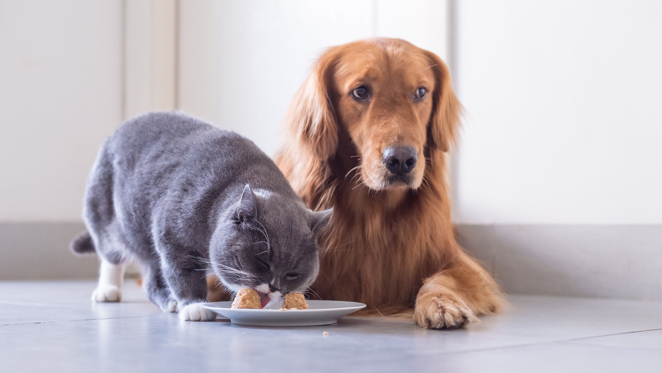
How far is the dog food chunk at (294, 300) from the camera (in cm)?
142.4
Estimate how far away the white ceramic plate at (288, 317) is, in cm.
141.1
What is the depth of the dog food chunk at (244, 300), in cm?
141.7
